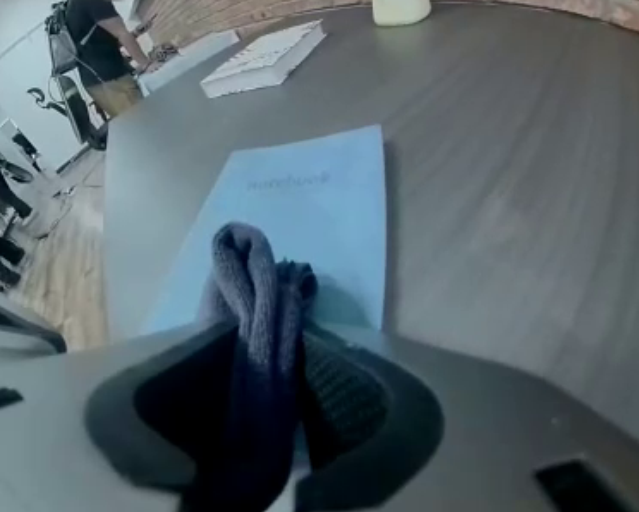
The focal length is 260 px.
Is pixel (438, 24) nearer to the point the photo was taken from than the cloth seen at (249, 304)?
No

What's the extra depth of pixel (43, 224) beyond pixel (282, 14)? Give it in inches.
50.0in

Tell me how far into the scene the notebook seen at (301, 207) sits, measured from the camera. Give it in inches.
7.1in

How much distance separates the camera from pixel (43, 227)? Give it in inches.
77.9in

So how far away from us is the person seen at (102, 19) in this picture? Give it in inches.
25.0in

